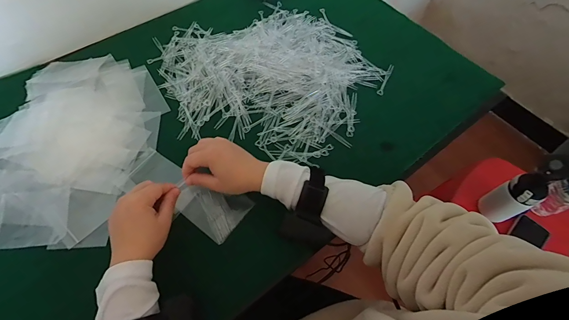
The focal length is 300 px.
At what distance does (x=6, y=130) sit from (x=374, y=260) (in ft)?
1.977

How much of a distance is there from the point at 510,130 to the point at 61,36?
173.2cm

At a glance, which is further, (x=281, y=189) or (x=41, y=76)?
(x=41, y=76)

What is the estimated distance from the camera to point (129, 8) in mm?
716

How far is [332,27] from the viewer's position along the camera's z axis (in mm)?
664

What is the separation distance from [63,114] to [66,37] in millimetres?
280

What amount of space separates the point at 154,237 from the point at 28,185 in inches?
9.54

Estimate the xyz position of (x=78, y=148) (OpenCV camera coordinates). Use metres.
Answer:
(-0.330, -0.018, 0.481)

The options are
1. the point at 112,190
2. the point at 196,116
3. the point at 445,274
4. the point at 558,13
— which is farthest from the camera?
the point at 558,13

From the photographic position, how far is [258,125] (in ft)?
1.755

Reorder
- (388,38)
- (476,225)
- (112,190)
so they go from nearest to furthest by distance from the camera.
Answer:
(476,225)
(112,190)
(388,38)

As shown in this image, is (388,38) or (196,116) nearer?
(196,116)

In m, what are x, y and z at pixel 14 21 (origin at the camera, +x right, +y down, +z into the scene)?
(-0.553, -0.284, 0.614)

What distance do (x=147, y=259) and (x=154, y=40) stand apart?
1.559ft

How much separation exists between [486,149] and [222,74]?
1369mm

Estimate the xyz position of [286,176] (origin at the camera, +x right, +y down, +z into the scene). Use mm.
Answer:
(2, 23, 418)

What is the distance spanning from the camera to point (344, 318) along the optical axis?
488 mm

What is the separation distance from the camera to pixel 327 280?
73.4 centimetres

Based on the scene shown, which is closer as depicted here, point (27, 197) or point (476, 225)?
point (476, 225)

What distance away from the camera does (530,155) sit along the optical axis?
1401mm

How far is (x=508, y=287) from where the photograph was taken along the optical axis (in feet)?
0.856

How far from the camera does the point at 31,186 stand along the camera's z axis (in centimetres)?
45.2

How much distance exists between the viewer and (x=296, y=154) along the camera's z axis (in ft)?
1.664
